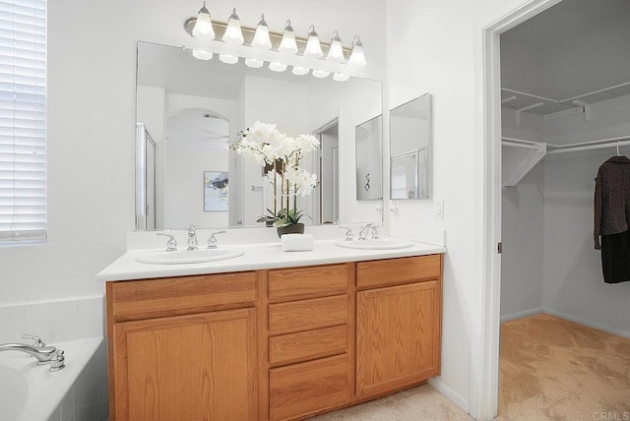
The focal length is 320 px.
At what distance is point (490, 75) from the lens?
5.27 feet

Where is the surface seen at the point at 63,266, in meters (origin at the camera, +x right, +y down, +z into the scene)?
(-1.31, 0.29, 1.65)

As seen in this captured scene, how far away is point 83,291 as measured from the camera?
1.68 m

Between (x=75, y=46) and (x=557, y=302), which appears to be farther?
(x=557, y=302)

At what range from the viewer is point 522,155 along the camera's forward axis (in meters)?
2.56

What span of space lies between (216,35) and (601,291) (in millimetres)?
3609

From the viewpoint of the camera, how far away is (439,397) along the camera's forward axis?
1.81 meters

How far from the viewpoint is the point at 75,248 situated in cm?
167

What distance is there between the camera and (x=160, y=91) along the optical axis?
182cm

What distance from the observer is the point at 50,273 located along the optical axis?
1627 mm

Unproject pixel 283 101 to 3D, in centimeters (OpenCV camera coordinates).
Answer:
(-21, -72, 209)

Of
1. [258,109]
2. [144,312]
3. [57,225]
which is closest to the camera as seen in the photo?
[144,312]

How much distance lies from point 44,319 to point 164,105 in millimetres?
1282

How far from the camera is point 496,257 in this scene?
1.63 meters

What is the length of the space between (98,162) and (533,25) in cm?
326

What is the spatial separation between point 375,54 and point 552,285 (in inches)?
107

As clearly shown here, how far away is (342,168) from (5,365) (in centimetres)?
202

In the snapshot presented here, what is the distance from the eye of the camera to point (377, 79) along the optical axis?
2336mm

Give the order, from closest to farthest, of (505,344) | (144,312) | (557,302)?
(144,312) < (505,344) < (557,302)

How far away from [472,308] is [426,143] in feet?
3.25

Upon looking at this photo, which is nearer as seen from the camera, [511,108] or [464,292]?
[464,292]

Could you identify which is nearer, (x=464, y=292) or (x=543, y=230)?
(x=464, y=292)

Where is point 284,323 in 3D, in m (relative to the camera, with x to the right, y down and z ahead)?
(-0.14, 0.52, 1.46)
